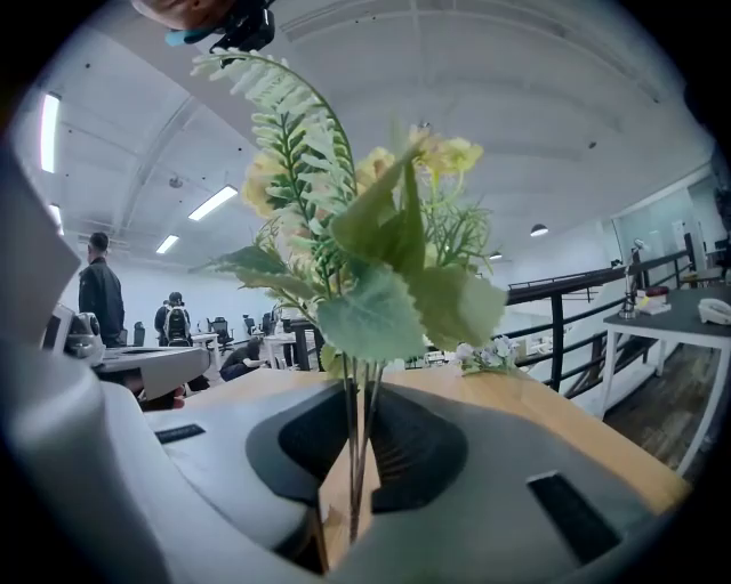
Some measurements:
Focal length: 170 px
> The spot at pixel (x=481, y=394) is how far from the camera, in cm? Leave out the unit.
40.3
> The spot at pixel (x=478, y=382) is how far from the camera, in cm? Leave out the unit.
46.4
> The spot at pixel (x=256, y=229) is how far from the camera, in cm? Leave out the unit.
443.0
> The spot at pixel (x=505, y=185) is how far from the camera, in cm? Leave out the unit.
323.4
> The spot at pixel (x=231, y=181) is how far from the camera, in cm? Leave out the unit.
249.3
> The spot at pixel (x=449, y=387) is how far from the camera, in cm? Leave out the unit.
48.5
